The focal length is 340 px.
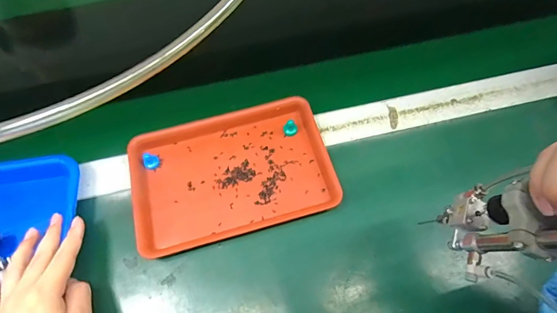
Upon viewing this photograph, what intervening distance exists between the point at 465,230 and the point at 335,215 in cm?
14.2

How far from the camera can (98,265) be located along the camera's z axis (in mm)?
389

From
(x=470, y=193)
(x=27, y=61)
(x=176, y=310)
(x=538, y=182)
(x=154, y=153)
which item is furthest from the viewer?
(x=27, y=61)

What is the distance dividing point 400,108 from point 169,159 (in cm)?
31.6

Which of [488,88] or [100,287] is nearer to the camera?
[100,287]

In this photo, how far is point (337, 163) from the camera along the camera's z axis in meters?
0.43

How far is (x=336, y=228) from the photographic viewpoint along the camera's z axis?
1.285 ft

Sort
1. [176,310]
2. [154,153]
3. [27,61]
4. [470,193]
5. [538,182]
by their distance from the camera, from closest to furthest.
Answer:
[538,182] < [470,193] < [176,310] < [154,153] < [27,61]

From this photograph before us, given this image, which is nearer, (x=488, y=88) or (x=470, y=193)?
(x=470, y=193)

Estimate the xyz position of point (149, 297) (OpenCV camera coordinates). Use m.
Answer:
(-0.142, 0.155, 0.371)

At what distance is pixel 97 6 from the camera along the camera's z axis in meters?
1.27

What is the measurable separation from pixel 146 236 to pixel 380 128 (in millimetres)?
318

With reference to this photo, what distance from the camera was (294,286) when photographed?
1.200ft

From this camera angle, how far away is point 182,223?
1.310 ft

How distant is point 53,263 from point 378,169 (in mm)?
369

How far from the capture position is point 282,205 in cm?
40.5

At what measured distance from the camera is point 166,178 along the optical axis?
42.4 centimetres

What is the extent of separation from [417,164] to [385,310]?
0.599 ft

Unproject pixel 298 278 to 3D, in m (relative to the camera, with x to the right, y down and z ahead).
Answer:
(0.022, 0.132, 0.368)

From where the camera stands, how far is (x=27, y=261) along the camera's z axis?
1.141 feet

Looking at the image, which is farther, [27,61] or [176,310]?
[27,61]

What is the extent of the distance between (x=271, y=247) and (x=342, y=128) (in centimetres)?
18.3

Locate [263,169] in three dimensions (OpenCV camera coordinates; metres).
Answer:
(-0.019, 0.016, 0.427)
